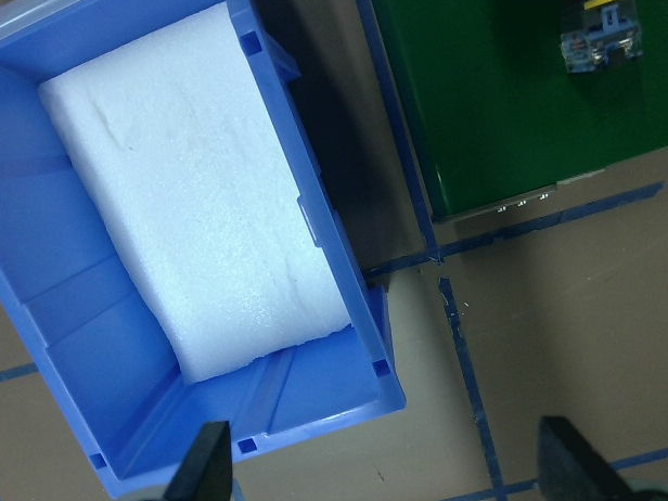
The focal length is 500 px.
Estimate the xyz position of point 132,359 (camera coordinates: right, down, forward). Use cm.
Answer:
(-14.9, 8.1, 37.4)

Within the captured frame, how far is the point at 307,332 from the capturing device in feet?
1.316

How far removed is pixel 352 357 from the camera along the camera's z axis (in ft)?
1.165

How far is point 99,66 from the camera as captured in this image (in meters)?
0.369

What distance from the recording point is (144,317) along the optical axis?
40.5 cm

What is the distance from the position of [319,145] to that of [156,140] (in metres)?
0.122

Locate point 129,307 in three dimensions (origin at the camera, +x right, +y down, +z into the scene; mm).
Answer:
(-158, 44, 391)

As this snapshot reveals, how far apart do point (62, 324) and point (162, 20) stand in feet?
0.718

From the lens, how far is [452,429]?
451 millimetres

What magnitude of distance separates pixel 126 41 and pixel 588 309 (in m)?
0.416

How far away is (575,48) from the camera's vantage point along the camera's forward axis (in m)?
0.294

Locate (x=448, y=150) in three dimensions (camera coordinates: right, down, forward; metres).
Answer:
(0.074, -0.065, 0.322)

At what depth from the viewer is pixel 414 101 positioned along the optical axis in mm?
318

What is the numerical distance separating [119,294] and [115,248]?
3.7cm

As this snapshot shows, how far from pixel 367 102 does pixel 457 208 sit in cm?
11.7

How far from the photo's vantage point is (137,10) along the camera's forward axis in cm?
34.2

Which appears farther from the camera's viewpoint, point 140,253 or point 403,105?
point 140,253

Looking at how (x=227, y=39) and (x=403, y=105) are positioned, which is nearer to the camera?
(x=403, y=105)

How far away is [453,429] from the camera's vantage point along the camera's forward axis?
1.478 feet

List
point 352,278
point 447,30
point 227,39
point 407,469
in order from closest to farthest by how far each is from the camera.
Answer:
point 352,278 < point 447,30 < point 227,39 < point 407,469

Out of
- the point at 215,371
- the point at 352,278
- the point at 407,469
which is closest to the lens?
the point at 352,278

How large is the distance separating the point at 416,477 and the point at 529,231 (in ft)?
0.813

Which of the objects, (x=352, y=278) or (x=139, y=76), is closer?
(x=352, y=278)
